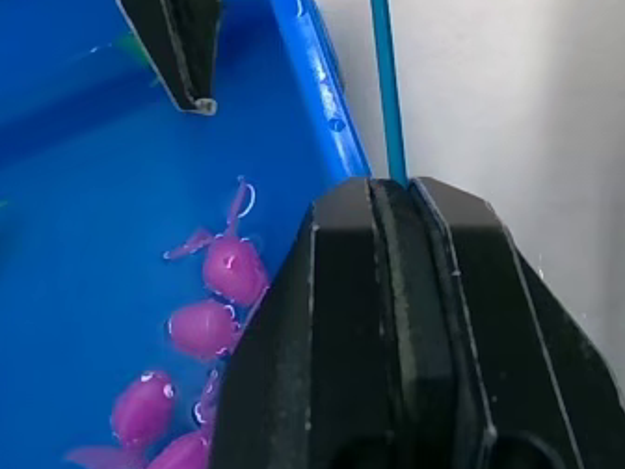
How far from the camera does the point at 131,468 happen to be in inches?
9.26

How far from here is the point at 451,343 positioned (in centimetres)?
6.3

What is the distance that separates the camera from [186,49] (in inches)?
3.79

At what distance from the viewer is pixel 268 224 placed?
255 mm

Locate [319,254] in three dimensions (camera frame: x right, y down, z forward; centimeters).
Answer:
(0.1, 0.2, 6.9)

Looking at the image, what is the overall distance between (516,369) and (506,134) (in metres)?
0.213

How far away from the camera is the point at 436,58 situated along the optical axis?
0.283 meters

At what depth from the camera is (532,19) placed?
277mm

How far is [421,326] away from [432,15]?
250 mm

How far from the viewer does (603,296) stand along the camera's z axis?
0.227 meters

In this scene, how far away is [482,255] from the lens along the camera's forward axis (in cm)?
6.9

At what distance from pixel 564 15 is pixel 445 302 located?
0.241 meters

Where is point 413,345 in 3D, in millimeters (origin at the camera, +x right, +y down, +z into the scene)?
(9, 9, 63)

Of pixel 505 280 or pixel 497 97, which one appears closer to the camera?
pixel 505 280

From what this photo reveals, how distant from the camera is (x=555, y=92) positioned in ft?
0.856

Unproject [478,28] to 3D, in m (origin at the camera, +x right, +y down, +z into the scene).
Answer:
(0.066, -0.082, 0.282)

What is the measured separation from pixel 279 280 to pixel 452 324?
1.8cm

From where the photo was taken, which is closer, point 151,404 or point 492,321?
point 492,321

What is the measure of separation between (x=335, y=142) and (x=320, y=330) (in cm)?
12.3

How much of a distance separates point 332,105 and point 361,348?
132 millimetres
